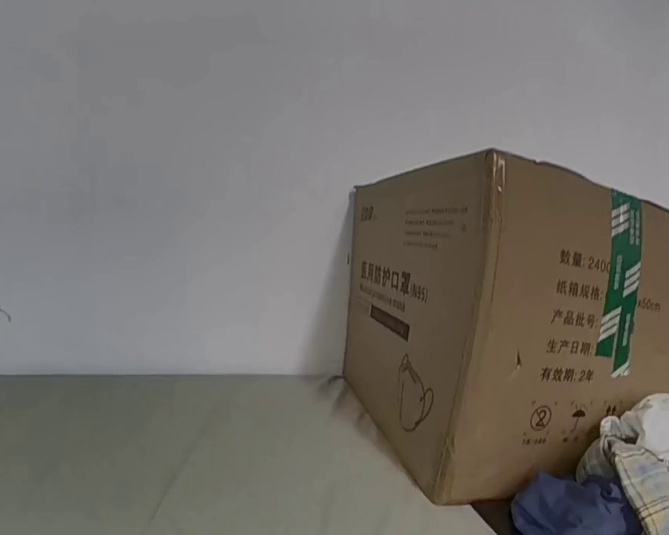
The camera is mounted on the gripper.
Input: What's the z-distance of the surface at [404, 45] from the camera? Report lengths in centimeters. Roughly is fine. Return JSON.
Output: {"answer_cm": 113}
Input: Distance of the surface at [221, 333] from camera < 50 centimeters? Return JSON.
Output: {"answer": false}
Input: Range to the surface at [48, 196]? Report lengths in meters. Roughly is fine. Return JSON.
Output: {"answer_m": 0.94}
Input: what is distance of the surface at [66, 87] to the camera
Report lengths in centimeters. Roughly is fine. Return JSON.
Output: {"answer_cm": 93}
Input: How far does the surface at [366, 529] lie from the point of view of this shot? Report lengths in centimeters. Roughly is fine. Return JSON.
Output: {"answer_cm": 48}
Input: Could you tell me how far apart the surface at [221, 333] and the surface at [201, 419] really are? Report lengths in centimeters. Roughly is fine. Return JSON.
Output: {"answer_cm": 34}
